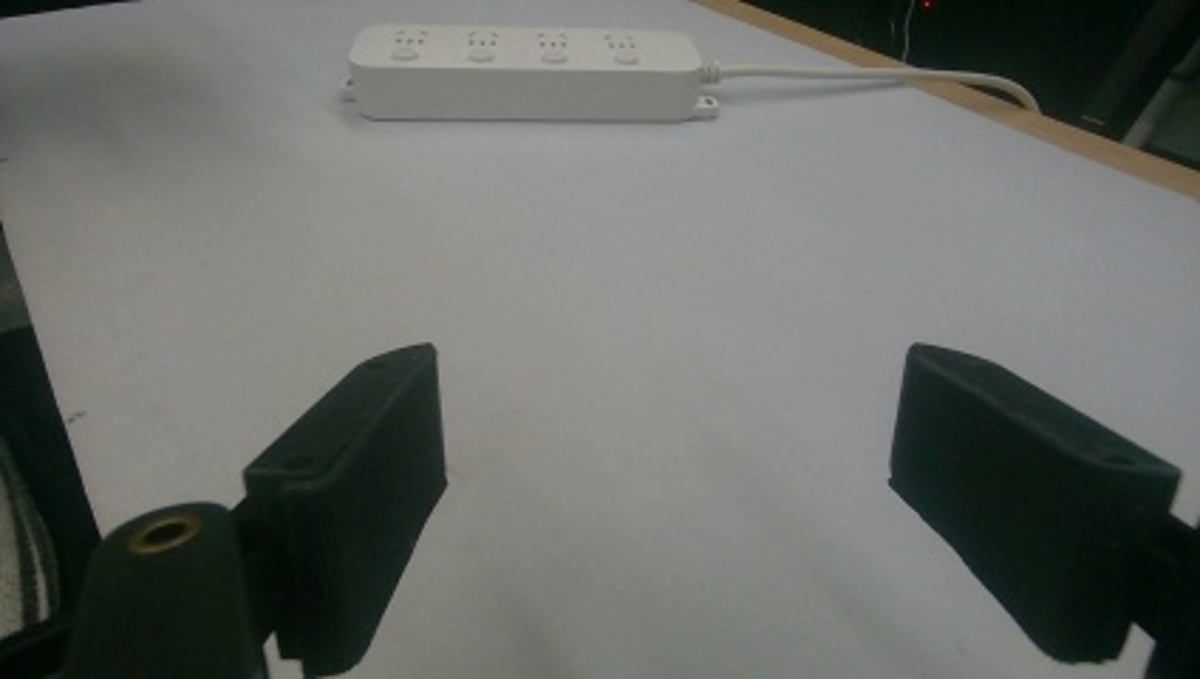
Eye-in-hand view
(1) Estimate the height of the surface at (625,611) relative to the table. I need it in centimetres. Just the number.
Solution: 0.0
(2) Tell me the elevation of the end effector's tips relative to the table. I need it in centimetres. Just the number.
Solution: 8.3
